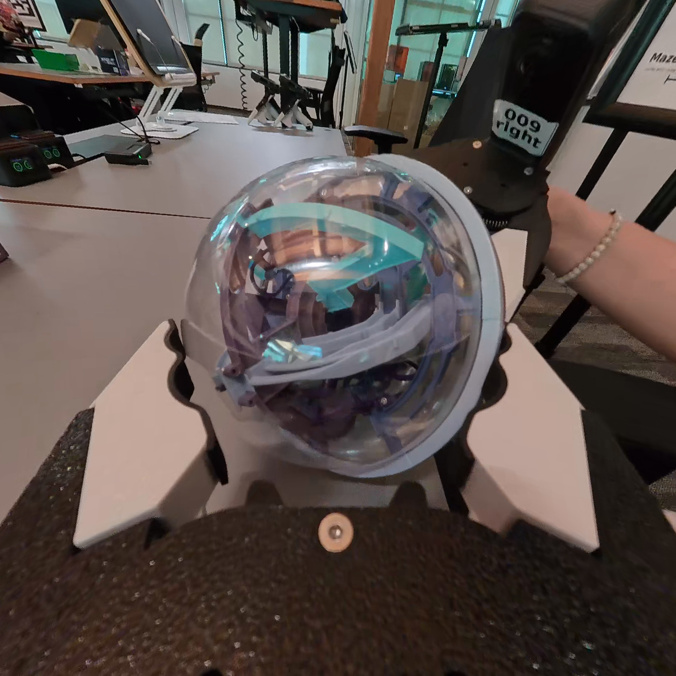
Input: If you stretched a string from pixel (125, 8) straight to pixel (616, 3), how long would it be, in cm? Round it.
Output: approximately 105 centimetres
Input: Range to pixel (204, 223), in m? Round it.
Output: approximately 0.43 metres
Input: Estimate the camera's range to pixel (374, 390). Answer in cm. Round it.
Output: approximately 11 centimetres
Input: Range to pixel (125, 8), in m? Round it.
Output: approximately 0.67 metres
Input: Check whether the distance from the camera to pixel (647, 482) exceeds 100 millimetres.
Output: yes
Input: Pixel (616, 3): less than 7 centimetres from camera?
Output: no
